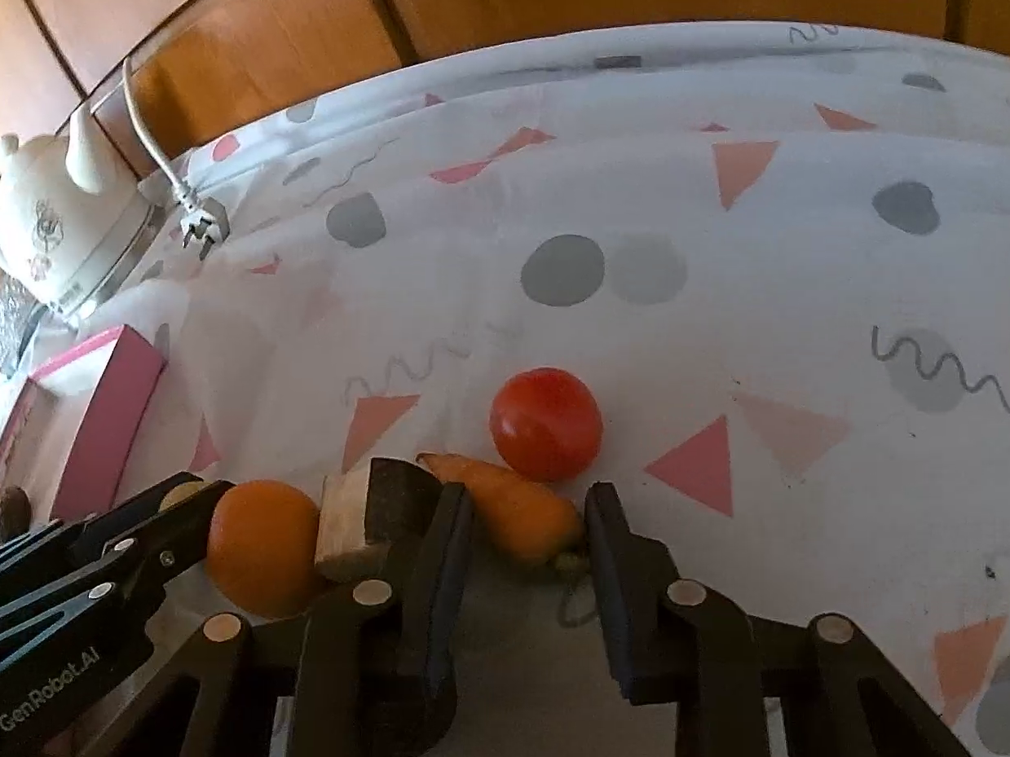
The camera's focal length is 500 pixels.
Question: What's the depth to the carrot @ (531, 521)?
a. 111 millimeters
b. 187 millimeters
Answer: a

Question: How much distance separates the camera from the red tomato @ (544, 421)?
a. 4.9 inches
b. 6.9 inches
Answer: a

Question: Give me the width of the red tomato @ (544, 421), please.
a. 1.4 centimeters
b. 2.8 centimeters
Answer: b

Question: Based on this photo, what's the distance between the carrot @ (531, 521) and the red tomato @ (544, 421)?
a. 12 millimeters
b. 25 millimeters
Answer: b

